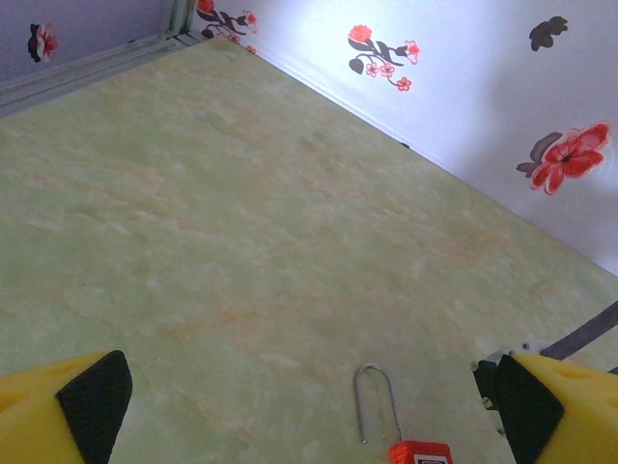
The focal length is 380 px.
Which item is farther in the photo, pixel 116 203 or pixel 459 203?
pixel 459 203

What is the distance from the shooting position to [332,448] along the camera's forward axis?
0.824 ft

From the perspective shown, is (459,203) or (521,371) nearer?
(521,371)

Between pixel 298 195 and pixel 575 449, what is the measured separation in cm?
35.7

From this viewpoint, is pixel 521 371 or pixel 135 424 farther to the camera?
pixel 135 424

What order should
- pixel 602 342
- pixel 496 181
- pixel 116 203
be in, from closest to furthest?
1. pixel 116 203
2. pixel 602 342
3. pixel 496 181

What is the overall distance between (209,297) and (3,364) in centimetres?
12.4

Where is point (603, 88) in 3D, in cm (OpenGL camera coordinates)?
(37.5, 18.3, -48.0)

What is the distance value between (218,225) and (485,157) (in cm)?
43.6

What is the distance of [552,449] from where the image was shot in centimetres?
7.3

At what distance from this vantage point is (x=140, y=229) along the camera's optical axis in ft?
0.983

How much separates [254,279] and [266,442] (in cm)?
12.2

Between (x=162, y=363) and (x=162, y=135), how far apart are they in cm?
23.6

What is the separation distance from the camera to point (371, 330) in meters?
0.330

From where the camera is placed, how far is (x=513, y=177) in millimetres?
579

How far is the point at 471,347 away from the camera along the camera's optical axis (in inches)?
14.50

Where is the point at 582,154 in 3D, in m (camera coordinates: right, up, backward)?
(0.386, 0.109, -0.530)

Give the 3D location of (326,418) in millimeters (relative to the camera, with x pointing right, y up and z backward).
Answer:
(12, -130, -263)

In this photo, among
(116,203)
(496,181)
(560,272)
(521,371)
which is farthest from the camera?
(496,181)

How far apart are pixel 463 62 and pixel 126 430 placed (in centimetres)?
55.3

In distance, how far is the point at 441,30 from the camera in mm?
499

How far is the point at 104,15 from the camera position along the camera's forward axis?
1.537 ft

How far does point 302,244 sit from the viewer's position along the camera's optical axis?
1.196 feet
